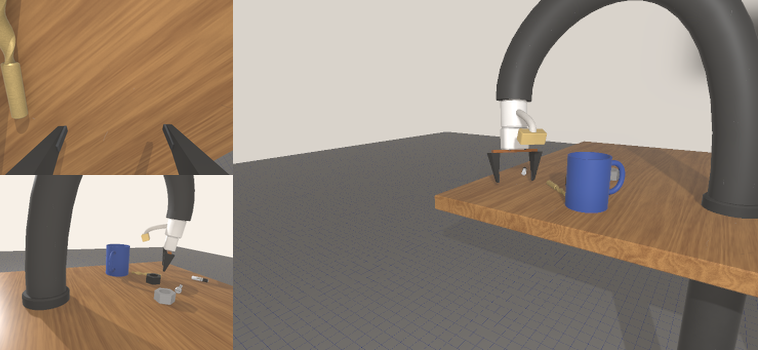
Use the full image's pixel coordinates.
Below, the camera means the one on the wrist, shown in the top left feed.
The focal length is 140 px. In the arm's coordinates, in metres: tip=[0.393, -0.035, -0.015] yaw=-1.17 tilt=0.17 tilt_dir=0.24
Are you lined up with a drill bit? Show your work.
Drill bit: at (11, 68)
Spot straight below the gripper: (114, 118)
Gap right in the picture: about -0.068 m
Gap up in the picture: about 0.046 m
Picture right, in the arm's axes = (cos(yaw), sin(yaw)) = (cos(-1.17), sin(-1.17)) = (0.390, -0.921)
Picture up, in the arm's axes = (-sin(yaw), cos(yaw)) = (0.921, 0.390)
Move = gap right * picture right + gap up * picture up = -0.068 * (0.390, -0.921) + 0.046 * (0.921, 0.390) = (0.016, 0.081) m
New position = tip + move = (0.393, -0.035) + (0.016, 0.081) = (0.409, 0.046) m
Length of the move = sqrt(0.016^2 + 0.081^2) = 0.083 m
Lined up (within 0.02 m)? 0.083 >= 0.02, so no
